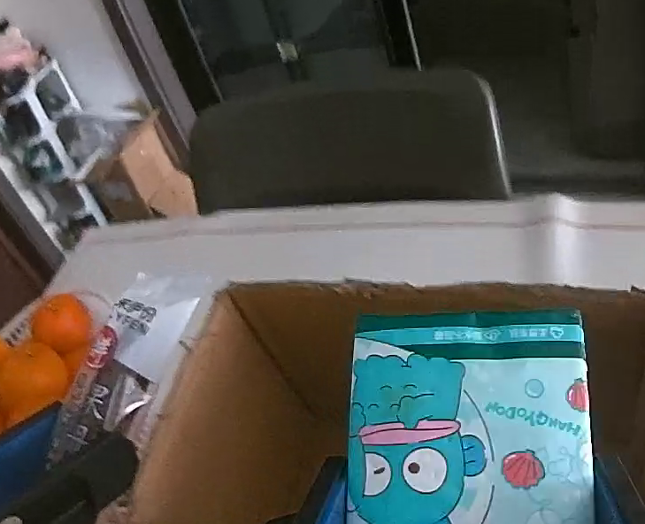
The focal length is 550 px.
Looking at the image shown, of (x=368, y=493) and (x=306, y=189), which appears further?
(x=306, y=189)

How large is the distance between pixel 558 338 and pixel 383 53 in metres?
1.45

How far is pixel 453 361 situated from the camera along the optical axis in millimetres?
110

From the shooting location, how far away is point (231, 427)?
305mm

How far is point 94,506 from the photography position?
127 millimetres

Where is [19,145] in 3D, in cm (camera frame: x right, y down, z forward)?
(-108.5, -42.1, 167.1)

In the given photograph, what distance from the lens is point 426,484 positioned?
0.327 feet

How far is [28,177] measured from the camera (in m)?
1.78

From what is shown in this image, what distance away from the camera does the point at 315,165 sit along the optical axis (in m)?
0.58

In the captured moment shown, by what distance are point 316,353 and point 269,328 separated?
3.2 centimetres

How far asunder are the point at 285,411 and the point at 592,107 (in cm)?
147.5

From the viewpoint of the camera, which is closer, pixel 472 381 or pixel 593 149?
pixel 472 381

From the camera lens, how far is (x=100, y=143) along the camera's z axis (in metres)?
1.62

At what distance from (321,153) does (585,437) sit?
19.90 inches

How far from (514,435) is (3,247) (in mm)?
2227

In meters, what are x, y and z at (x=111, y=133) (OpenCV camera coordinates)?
(-0.679, -0.407, 1.604)

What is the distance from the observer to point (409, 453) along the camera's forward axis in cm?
10.4

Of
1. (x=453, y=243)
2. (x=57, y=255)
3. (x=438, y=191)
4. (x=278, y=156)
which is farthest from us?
(x=57, y=255)

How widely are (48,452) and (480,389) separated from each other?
5.27 inches

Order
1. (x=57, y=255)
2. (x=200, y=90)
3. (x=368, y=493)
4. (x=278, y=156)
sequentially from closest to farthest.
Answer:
(x=368, y=493), (x=278, y=156), (x=200, y=90), (x=57, y=255)

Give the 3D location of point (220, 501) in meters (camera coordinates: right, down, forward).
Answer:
(-0.064, 0.131, 0.287)

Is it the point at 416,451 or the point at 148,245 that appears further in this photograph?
the point at 148,245

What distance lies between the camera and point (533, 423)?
9.9 centimetres
